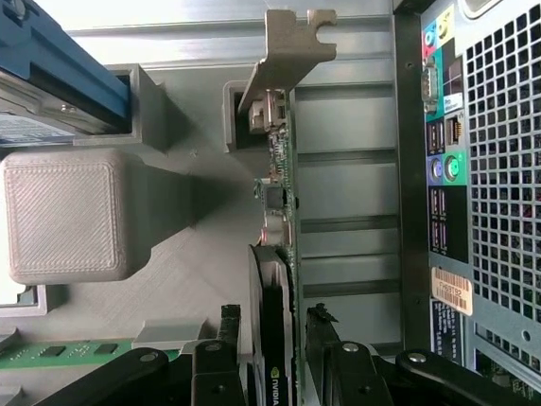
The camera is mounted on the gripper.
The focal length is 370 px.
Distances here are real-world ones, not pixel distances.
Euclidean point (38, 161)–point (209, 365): 61mm.
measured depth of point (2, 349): 199mm.
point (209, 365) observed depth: 92mm.
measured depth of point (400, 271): 217mm.
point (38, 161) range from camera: 75mm.
